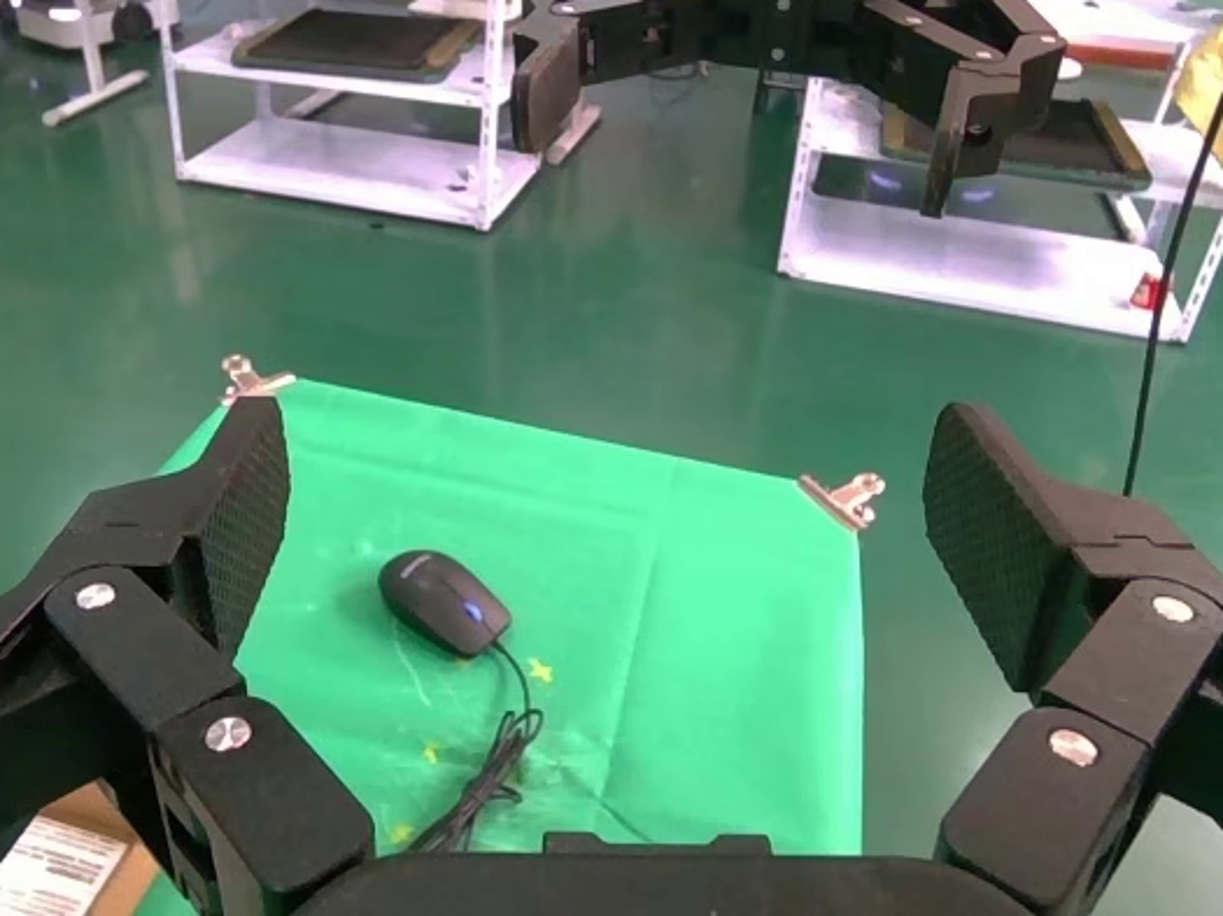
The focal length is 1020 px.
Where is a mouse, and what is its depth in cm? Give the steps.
Location: (443, 602)
Edges: (390, 561), (494, 639)
Span in the image = sqrt((494 - 390)**2 + (639 - 561)**2) = 130 px
Actual span ~ 9.6 cm
Distance = focal length * actual span / span in the image = 1020 * 9.6 / 130 = 75.3 cm
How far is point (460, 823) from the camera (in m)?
0.60
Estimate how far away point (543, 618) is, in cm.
74.9
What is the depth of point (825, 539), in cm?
84.1
